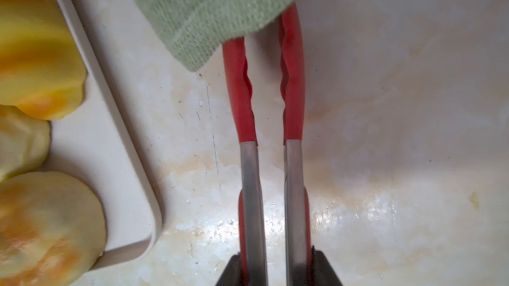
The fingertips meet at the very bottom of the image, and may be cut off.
[request] Before grasping, in my camera's picture, do I need to go up or down to point straight at the tray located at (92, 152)?
(A) down
(B) up
[reply] (B)
[request] Fingertips to the croissant located at (36, 225), what's the distance?
(A) 16 cm
(B) 8 cm
[reply] (A)
[request] How far to go forward till I'm level with the tray?
(A) 23 cm
(B) 8 cm
(C) 5 cm
(D) 14 cm
[reply] (B)
